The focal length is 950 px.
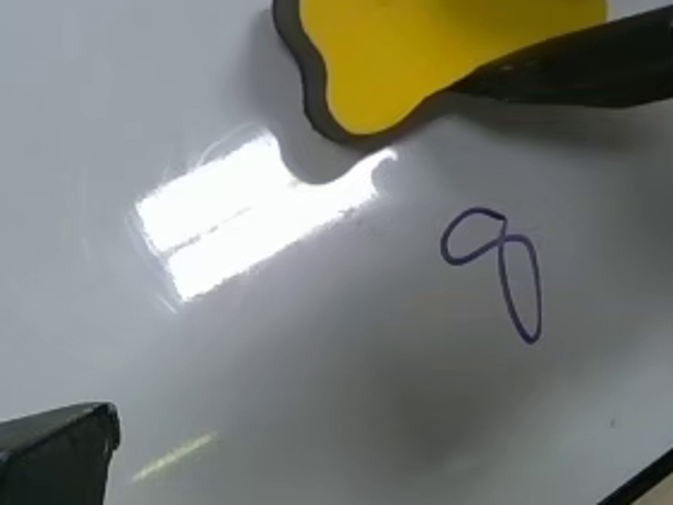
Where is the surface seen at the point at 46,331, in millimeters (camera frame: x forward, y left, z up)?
(175, 54, -15)

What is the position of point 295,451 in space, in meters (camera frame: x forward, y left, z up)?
(0.187, 0.008, -0.040)

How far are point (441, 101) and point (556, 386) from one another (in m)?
0.07

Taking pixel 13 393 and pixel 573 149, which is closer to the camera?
pixel 13 393

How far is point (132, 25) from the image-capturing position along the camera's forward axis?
19.3cm

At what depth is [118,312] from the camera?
0.18 metres

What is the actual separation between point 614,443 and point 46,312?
129mm

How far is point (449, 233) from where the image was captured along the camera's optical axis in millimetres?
206

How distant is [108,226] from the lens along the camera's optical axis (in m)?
0.18

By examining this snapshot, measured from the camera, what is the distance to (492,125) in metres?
0.21

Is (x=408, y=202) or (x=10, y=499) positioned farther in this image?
(x=408, y=202)

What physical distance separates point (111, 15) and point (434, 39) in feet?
0.21

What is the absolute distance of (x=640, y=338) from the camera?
22.2 centimetres

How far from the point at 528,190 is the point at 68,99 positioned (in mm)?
101

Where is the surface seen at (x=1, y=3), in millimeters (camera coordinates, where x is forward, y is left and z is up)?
(185, 64, 47)

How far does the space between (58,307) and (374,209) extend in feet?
0.22

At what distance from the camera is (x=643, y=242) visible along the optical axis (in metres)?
0.23

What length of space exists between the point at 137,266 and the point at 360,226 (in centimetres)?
4.7

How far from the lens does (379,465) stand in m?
0.19

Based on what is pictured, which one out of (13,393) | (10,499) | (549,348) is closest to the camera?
(10,499)

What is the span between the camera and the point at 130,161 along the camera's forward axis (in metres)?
0.19

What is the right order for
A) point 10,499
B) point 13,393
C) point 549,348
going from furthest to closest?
point 549,348
point 13,393
point 10,499
